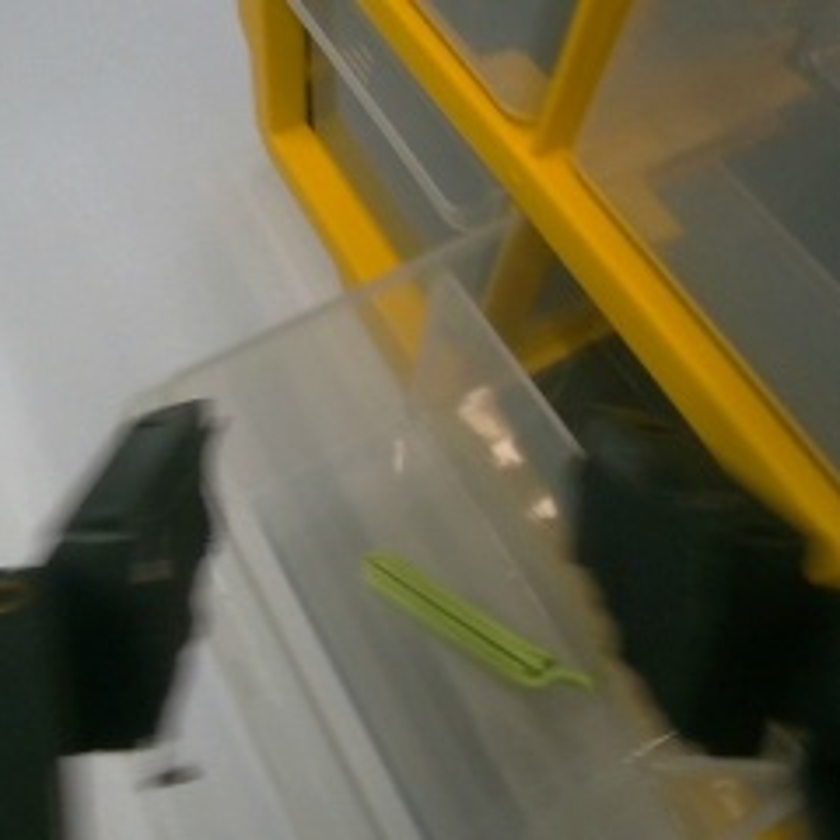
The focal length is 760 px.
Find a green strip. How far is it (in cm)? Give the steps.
Pixel: (456, 621)
Edge pixels: (366, 564), (553, 681)
Span in the image = √((553 − 366)² + (681 − 564)²) = 221 px
Physical span ≈ 5.6 cm
Depth = focal length × physical span / span in the image = 760 × 5.6 / 221 = 19.3 cm
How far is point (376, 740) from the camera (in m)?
0.219
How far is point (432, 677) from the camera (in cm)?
22.6
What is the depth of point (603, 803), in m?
0.211
